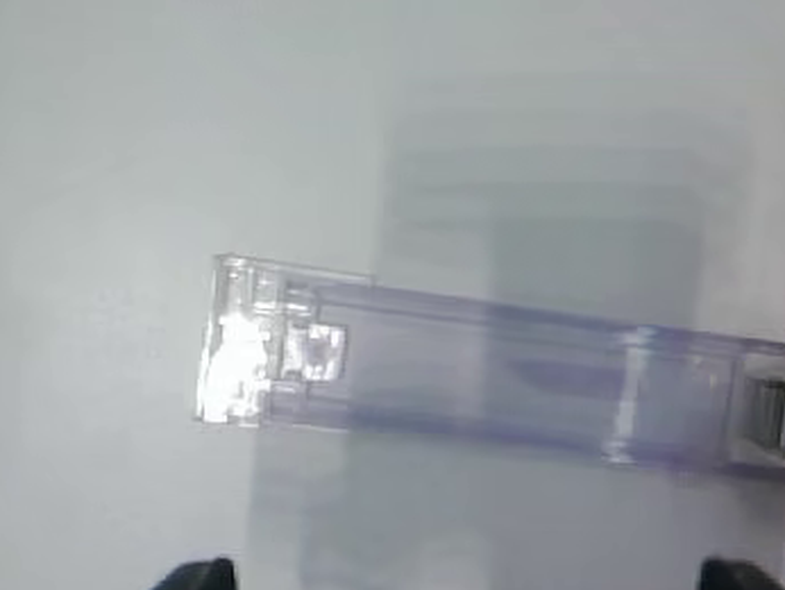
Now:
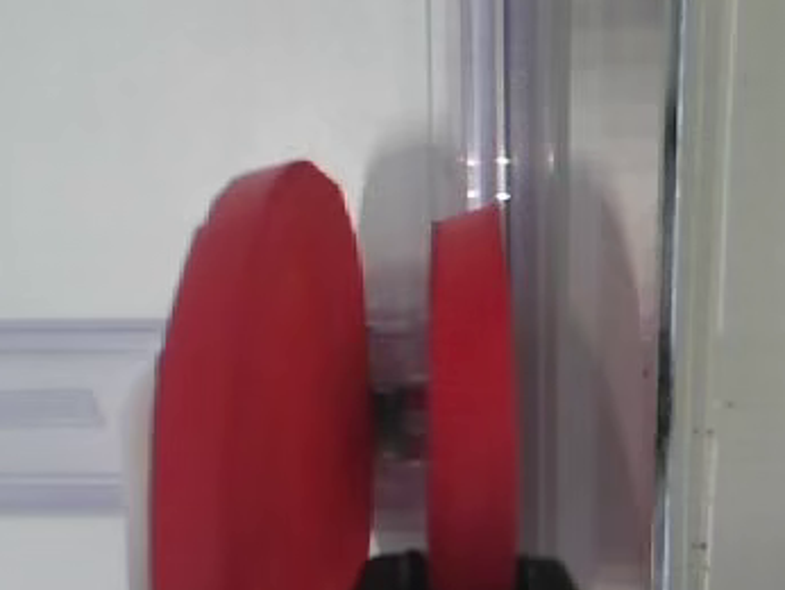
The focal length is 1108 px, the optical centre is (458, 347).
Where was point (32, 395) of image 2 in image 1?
[596, 372]
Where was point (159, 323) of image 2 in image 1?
[700, 333]
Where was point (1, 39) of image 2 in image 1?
[635, 123]
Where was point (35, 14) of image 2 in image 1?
[663, 111]
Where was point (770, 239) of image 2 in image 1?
out of view
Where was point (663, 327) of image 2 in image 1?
out of view
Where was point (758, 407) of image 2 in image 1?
out of view
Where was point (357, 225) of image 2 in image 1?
out of view
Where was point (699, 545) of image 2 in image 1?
out of view
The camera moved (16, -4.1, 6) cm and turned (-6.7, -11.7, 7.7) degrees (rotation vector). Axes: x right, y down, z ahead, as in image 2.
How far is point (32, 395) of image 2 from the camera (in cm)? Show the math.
In image 1: (596, 372)
Lens distortion: small
Corrected for the turn = (596, 372) rotated by (6.7, 11.7, -7.7) degrees = (829, 205)
Shift in x = 829 - 32 = 797 px
Pixels from centre = 829 - 458 = 371 px
Depth = (focal length * move right - pixels from centre * move ahead) / shift = (1108 * 16 - 371 * 6) / 797 = (17728 - 2226) / 797 = 15502 / 797 = 19.5 cm
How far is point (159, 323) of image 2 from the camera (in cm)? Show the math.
In image 1: (700, 333)
Lens distortion: small
Corrected for the turn = (700, 333) rotated by (6.7, 11.7, -7.7) degrees = (942, 146)
Shift in x = 942 - 159 = 783 px
Pixels from centre = 942 - 458 = 484 px
Depth = (focal length * move right - pixels from centre * move ahead) / shift = (1108 * 16 - 484 * 6) / 783 = (17728 - 2904) / 783 = 14824 / 783 = 18.9 cm
